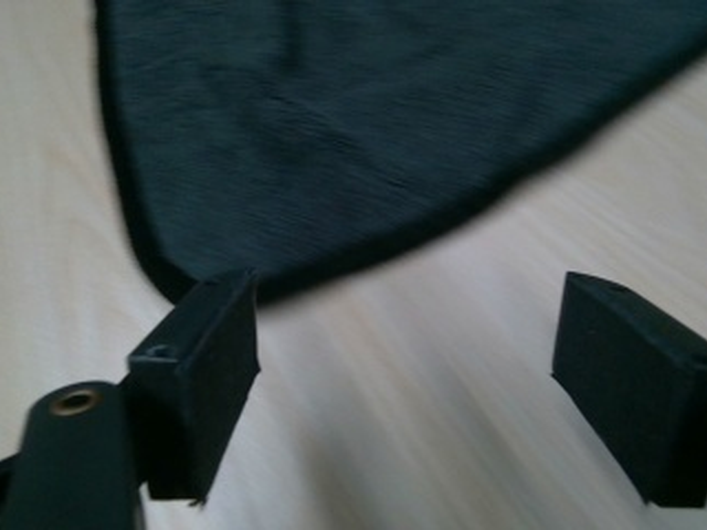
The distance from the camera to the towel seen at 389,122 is 17.7 cm.
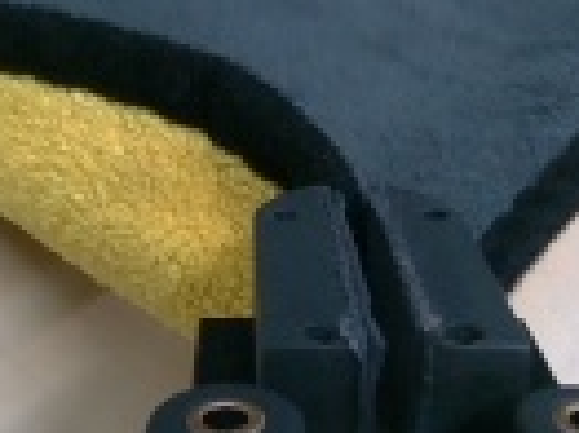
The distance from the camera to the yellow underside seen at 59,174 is 14.7 cm.
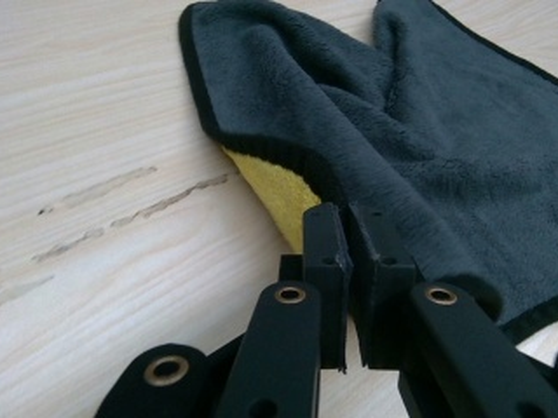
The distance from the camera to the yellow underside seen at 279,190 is 17.5 cm.
